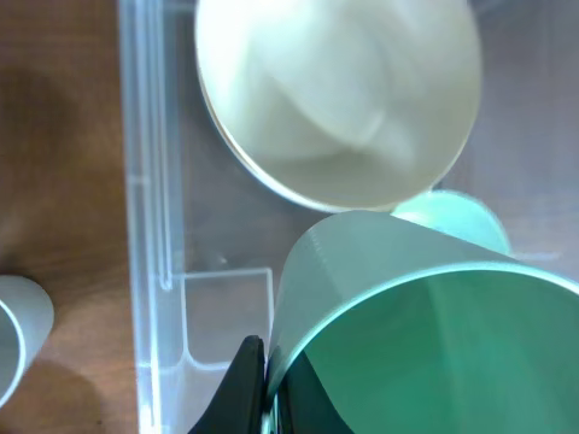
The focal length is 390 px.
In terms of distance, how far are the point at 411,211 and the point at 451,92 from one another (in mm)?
94

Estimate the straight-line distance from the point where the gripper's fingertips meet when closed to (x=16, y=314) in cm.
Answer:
17.9

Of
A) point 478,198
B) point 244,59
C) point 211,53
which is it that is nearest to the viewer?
point 211,53

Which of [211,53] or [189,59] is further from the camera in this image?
[189,59]

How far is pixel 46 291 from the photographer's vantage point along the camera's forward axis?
278 millimetres

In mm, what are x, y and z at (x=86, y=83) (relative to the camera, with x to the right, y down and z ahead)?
(-151, -99, 284)

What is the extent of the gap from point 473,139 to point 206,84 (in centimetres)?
25.9

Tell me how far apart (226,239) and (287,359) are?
0.773 feet

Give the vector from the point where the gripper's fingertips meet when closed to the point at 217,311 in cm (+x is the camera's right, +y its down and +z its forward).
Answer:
(-5.2, 4.1, 21.2)

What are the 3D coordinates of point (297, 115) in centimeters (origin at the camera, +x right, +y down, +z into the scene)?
(0.6, -7.6, 29.1)

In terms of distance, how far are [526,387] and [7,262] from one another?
314 millimetres

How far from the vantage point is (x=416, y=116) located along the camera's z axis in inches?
11.93

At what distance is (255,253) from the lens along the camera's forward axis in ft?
1.030

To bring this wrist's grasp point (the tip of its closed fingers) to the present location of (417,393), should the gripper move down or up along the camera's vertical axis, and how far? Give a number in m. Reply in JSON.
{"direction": "down", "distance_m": 0.031}

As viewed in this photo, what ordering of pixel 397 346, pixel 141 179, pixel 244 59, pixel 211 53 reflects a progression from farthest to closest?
pixel 141 179 > pixel 244 59 > pixel 211 53 > pixel 397 346

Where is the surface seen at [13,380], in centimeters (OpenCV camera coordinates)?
(-14.7, 8.7, 20.1)

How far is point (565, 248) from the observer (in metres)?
0.390

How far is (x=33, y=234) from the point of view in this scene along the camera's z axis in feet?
0.904

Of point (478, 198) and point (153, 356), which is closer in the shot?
point (153, 356)

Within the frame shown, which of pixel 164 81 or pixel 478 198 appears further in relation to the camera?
pixel 478 198

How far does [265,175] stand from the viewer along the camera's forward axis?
227 mm

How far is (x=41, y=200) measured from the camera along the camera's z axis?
0.277 metres

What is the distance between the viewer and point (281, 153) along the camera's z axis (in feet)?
0.940

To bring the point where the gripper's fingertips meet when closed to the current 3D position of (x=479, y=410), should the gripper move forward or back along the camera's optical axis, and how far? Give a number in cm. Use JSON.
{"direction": "forward", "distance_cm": 3.3}

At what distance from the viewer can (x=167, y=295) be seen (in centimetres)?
29.8

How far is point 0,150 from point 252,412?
0.301 m

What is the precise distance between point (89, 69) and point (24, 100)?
51mm
